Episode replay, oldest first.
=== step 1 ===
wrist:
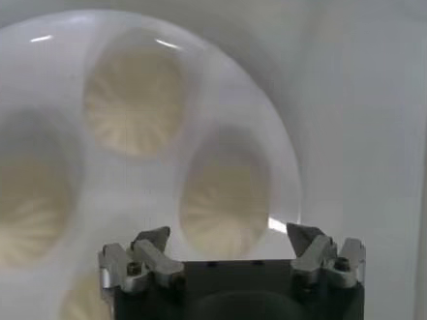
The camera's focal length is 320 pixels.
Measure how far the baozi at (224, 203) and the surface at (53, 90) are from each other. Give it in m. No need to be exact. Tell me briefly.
Around 0.17 m, point to point.

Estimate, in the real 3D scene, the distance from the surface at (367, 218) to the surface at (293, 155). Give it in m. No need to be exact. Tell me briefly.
Roughly 0.11 m.

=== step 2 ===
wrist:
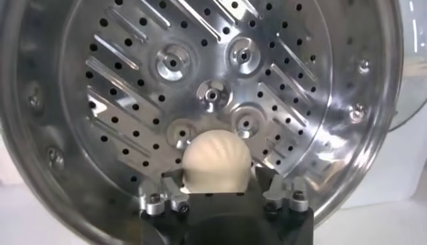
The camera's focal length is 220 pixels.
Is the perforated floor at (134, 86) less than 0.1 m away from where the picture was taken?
nope

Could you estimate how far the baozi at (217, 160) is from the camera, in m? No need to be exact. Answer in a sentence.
That's 0.21 m.

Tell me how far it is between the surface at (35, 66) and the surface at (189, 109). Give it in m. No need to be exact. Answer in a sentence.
My estimate is 0.13 m.

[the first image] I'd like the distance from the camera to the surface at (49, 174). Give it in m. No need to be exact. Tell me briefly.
Roughly 0.26 m.

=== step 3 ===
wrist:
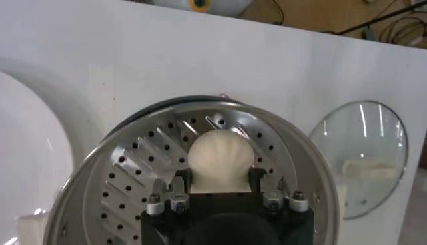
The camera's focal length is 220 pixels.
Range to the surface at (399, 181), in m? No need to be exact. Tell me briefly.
Roughly 0.56 m.

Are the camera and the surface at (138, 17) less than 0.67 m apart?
yep

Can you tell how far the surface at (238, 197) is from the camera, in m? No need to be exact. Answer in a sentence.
It's roughly 0.16 m from the lens.

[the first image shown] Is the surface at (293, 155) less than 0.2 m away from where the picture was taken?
nope

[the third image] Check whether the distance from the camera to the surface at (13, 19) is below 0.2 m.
nope

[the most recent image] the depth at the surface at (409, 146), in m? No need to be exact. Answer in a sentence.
It's 0.55 m away.

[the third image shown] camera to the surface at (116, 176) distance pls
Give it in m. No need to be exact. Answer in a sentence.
That's 0.27 m.

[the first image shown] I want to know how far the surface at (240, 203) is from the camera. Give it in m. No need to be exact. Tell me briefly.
Estimated at 0.29 m.

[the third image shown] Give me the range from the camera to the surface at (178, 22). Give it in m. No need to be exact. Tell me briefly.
Depth: 0.38 m.

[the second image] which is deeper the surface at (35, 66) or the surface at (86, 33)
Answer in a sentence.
That's the surface at (86, 33).

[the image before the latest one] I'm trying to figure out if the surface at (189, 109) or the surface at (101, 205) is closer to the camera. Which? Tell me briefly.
The surface at (101, 205), by the look of it.

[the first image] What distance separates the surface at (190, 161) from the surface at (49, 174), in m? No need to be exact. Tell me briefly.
About 0.11 m.

